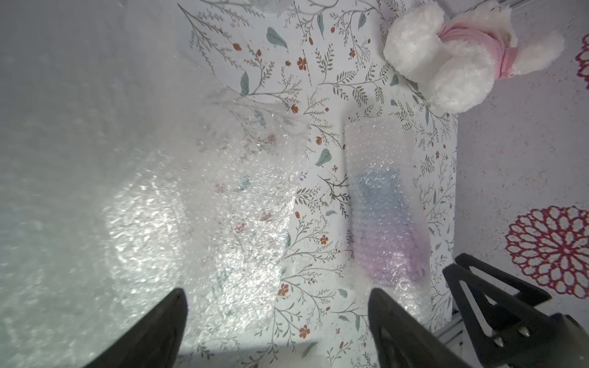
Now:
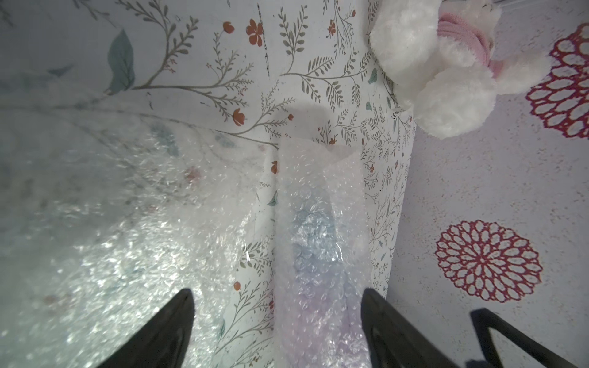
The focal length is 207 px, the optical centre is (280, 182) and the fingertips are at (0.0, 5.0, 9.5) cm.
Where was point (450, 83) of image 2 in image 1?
[448, 70]
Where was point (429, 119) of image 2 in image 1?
[438, 99]
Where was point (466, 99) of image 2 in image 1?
[463, 78]
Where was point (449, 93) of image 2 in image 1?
[448, 77]
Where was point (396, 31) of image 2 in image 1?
[400, 44]
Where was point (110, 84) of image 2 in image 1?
[240, 93]
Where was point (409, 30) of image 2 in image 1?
[410, 42]
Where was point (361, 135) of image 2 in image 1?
[389, 125]
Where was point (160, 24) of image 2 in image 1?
[258, 66]
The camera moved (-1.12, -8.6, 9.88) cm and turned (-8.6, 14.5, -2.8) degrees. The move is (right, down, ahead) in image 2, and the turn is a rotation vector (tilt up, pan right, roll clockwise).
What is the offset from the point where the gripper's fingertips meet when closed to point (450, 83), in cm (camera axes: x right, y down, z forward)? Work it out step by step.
In image 1: (448, 70)
Lens distortion: small
Corrected for the turn = (448, 70) rotated by (8.6, -14.5, 2.8) degrees = (390, 55)
Disparity in x = 390 − 450 = -60 px
Pixels from centre = 390 − 280 = 110 px
Depth = (focal length × move right − pixels from centre × move ahead) ÷ disparity = (207 × (-1.12) − 110 × 9.88) ÷ (-60) = (-231.84 − 1086.8) ÷ (-60) = -1318.64 ÷ (-60) = 22.0 cm
Right of the camera ≈ 18.3 cm
Down from the camera ≈ -9.9 cm
From the fingertips = (right, down, depth) − fingertips = (18.3, -9.9, 22.0) − (0.0, 5.0, 9.5) = (18.3, -14.9, 12.5) cm
Between the fingers? no
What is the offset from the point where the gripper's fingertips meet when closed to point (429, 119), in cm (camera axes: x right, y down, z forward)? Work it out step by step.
In image 1: (438, 99)
Lens distortion: small
Corrected for the turn = (438, 99) rotated by (8.6, -14.5, 2.8) degrees = (378, 82)
Disparity in x = 378 − 429 = -51 px
Pixels from centre = 378 − 280 = 98 px
Depth = (focal length × move right − pixels from centre × move ahead) ÷ disparity = (207 × (-1.12) − 98 × 9.88) ÷ (-51) = (-231.84 − 968.24) ÷ (-51) = -1200.08 ÷ (-51) = 23.5 cm
Right of the camera ≈ 17.1 cm
Down from the camera ≈ -6.8 cm
From the fingertips = (right, down, depth) − fingertips = (17.1, -6.8, 23.5) − (0.0, 5.0, 9.5) = (17.1, -11.8, 14.0) cm
Between the fingers? no
